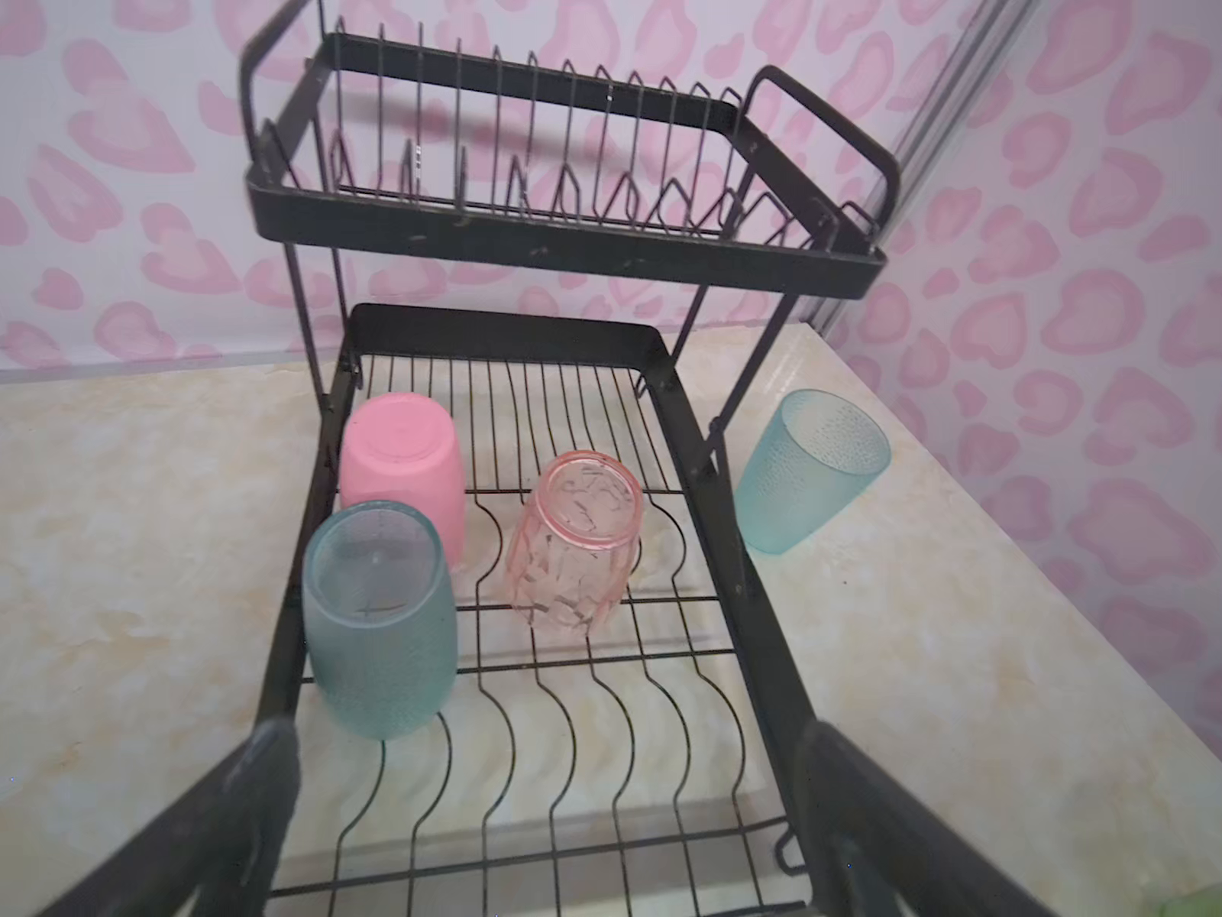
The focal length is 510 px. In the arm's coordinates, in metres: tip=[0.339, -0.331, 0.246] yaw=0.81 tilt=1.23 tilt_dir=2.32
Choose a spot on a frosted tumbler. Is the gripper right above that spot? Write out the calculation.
Frosted tumbler: at (797, 485)
Spot straight below the gripper: (456, 898)
Offset right in the image ≈ 0.209 m
Offset up in the image ≈ 0.204 m
Image right, in the arm's axes = (cos(yaw), sin(yaw)) = (cos(0.81), sin(0.81)) = (0.689, 0.724)
Image up, in the arm's axes = (-sin(yaw), cos(yaw)) = (-0.724, 0.689)
Move = offset right × image right + offset up × image up = 0.209 × (0.689, 0.724) + 0.204 × (-0.724, 0.689) = (-0.004, 0.292) m
Target = tip + move = (0.339, -0.331) + (-0.004, 0.292) = (0.335, -0.039) m
Length of the move = √((-0.004)² + 0.292²) = 0.292 m
Lined up (within 0.02 m)? 0.292 ≥ 0.02, so no
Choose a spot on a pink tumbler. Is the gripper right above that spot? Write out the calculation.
Pink tumbler: at (400, 441)
Spot straight below the gripper: (456, 898)
Offset right in the image ≈ -0.055 m
Offset up in the image ≈ 0.167 m
Image right, in the arm's axes = (cos(yaw), sin(yaw)) = (cos(0.81), sin(0.81)) = (0.689, 0.724)
Image up, in the arm's axes = (-sin(yaw), cos(yaw)) = (-0.724, 0.689)
Move = offset right × image right + offset up × image up = -0.055 × (0.689, 0.724) + 0.167 × (-0.724, 0.689) = (-0.159, 0.075) m
Target = tip + move = (0.339, -0.331) + (-0.159, 0.075) = (0.180, -0.256) m
Length of the move = √((-0.159)² + 0.075²) = 0.176 m
Lined up (within 0.02 m)? 0.176 ≥ 0.02, so no
